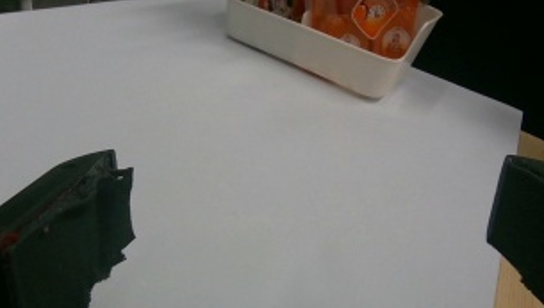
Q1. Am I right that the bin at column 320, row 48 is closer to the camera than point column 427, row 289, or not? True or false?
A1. false

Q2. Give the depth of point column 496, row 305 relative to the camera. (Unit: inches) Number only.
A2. 9.8

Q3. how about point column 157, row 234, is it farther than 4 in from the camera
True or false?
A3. true

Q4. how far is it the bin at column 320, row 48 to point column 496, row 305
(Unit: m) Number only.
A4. 0.287

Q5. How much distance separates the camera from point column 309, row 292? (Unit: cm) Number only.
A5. 20.9

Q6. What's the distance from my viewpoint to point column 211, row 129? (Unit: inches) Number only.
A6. 12.3

